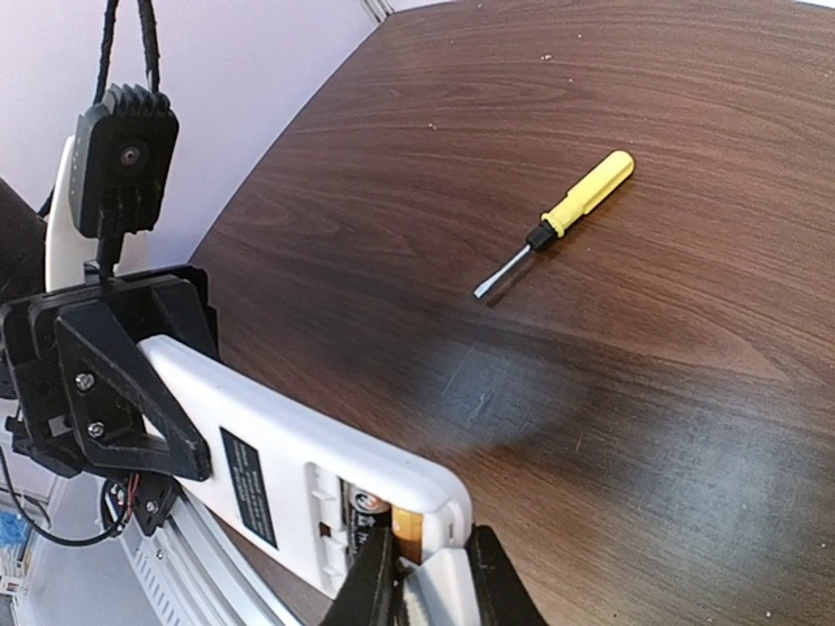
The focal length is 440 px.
### If the yellow-handled screwdriver located at 602,181 rolls and bumps the dark label located at 244,466, does the dark label located at 244,466 get pushed left or right as the camera sees it?
left

### Which side border of the image, right or left, has more space between it and the yellow-handled screwdriver located at 602,181?
left

### Does the dark label located at 244,466 fall short of being as far from the camera as the yellow-handled screwdriver located at 602,181?
yes

### Would turning the camera right reduce the error in centring the dark label located at 244,466?
no

### Reading the photo row by row from the bottom, which of the dark label located at 244,466 or the yellow-handled screwdriver located at 602,181 would you reach first?
the dark label

